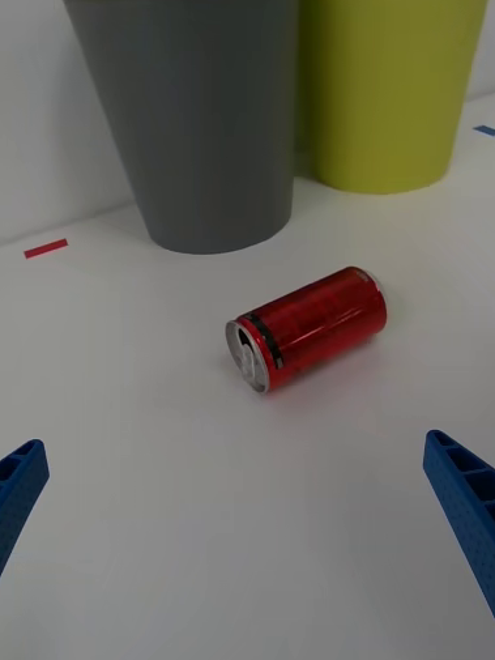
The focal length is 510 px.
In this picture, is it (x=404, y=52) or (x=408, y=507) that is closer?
(x=408, y=507)

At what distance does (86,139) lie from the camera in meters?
0.538

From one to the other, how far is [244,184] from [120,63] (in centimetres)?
13.9

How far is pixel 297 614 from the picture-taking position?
0.236 m

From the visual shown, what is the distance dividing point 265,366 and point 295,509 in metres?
0.083

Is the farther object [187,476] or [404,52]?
[404,52]

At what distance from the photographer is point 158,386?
0.361 meters

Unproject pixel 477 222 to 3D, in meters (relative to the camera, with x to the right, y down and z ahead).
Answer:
(0.218, -0.102, 0.485)

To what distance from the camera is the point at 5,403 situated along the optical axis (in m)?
0.365

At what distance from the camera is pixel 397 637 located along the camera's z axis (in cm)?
22.5

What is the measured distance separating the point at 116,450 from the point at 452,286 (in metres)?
0.282

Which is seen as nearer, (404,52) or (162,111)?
(162,111)

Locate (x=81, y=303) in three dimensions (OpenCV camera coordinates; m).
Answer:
(-0.147, -0.023, 0.453)

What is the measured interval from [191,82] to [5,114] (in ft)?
0.753

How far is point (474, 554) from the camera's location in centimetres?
11.7

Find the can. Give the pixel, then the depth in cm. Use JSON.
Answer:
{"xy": [310, 324], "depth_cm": 32.7}

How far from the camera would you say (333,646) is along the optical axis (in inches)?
8.85

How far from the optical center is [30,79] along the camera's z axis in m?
0.486
